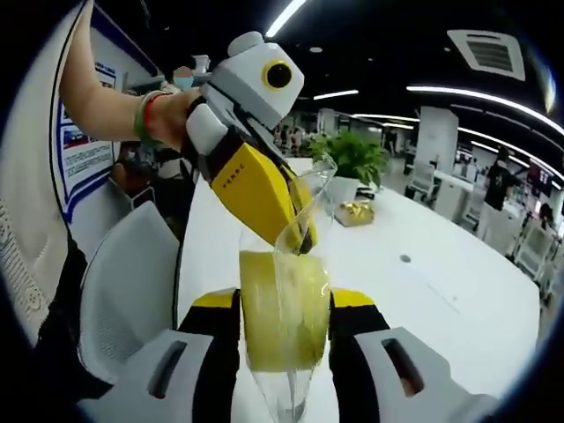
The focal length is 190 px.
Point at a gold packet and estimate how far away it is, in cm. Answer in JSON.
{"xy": [355, 213], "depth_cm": 61.8}
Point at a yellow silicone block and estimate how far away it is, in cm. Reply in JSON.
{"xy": [286, 322], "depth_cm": 7.3}
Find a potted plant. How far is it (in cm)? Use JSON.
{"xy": [359, 154], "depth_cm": 69.7}
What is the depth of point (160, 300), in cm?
29.6
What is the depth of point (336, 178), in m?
0.76
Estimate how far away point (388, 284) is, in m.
0.38
